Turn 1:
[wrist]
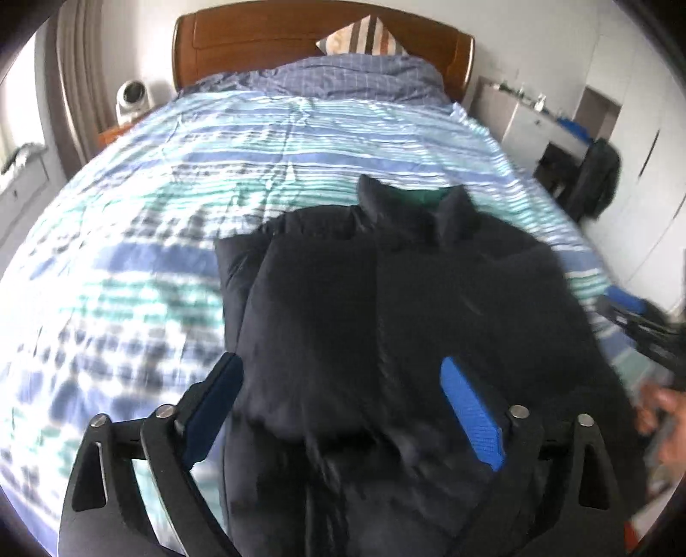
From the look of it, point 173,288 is 26.7cm from the camera.
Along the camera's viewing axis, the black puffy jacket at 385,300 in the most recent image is 26.1cm out.
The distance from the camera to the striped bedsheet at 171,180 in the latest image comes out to 41.0cm.
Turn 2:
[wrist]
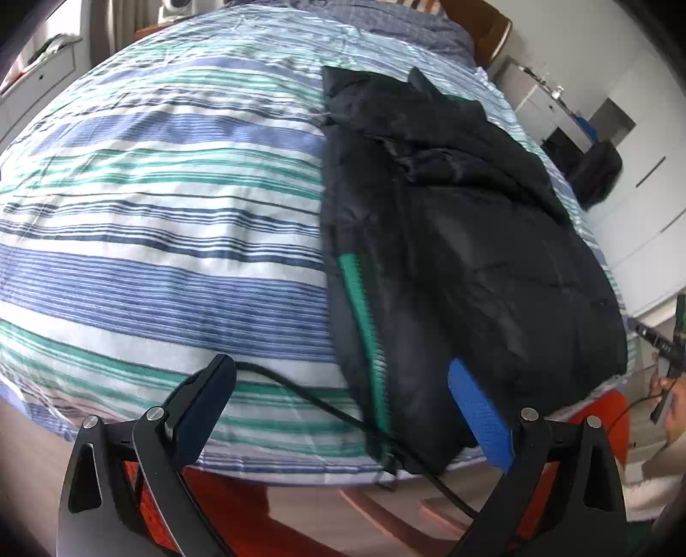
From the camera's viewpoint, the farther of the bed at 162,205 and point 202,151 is point 202,151.
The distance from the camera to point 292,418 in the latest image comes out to 13.6cm.
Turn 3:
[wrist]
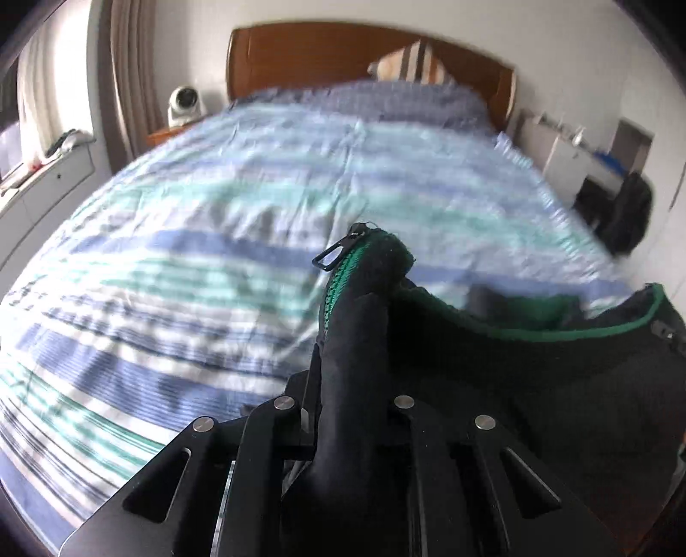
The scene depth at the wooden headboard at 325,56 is 109.8cm.
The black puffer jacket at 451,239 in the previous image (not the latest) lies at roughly 20.3cm from the camera.
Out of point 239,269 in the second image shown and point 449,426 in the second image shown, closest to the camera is point 449,426 in the second image shown.
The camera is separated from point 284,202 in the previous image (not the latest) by 19.7cm.
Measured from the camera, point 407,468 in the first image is 15.7cm away.
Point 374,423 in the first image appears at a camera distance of 17.8cm.
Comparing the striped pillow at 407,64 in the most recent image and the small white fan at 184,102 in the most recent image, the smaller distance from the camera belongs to the striped pillow.
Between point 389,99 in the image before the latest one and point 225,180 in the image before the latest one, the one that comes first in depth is point 225,180 in the image before the latest one.
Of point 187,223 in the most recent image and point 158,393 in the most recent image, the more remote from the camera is point 187,223 in the most recent image.
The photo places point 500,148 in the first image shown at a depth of 75.9cm.
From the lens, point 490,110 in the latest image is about 121.9cm away.
